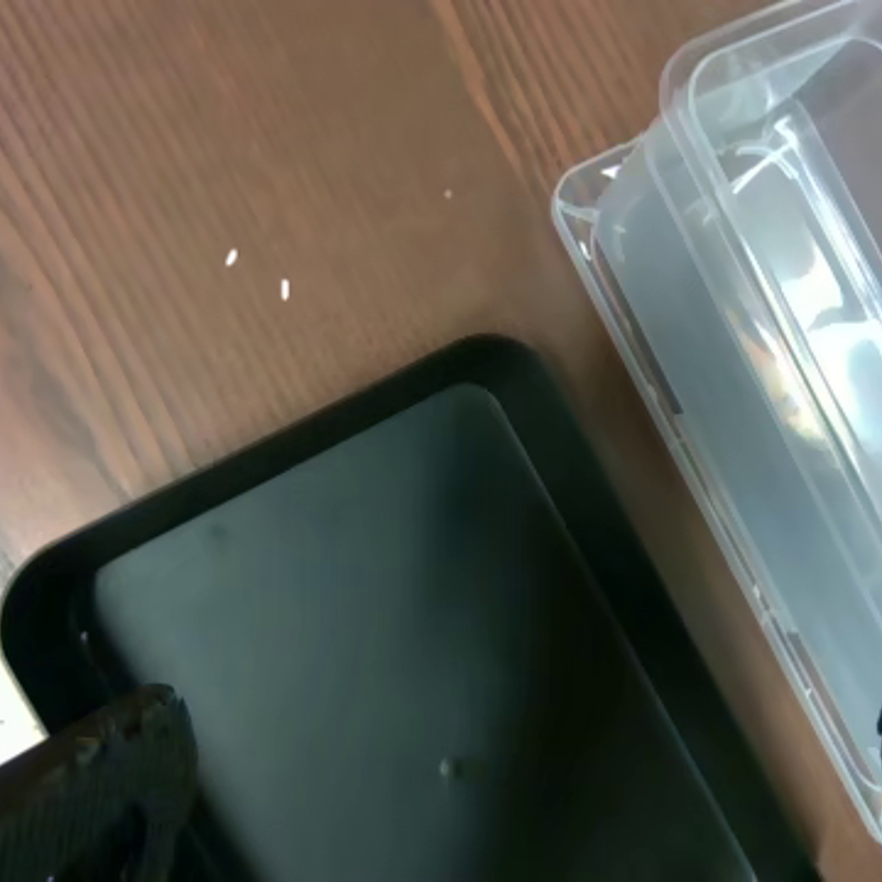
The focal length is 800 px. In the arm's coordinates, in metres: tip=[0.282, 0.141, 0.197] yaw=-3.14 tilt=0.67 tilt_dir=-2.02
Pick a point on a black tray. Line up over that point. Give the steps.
Black tray: pixel (407, 616)
Going straight down, the gripper lands at: (342, 606)
Gap right in the picture ≈ 0.024 m
Gap up in the picture ≈ -0.003 m
Picture right, in the arm's axes = (cos(yaw), sin(yaw)) = (cos(-3.14), sin(-3.14)) = (-1.000, -0.002)
Picture up, in the arm's axes = (-sin(yaw), cos(yaw)) = (0.002, -1.000)
Move = gap right · picture right + gap up · picture up = 0.024 · (-1.000, -0.002) + (-0.003) · (0.002, -1.000) = (-0.024, 0.003) m
Target = tip + move = (0.282, 0.141) + (-0.024, 0.003) = (0.258, 0.144) m
Length of the move = √((-0.024)² + 0.003²) = 0.024 m
Lined up before moving (within 0.02 m)? 0.024 ≥ 0.02, so no
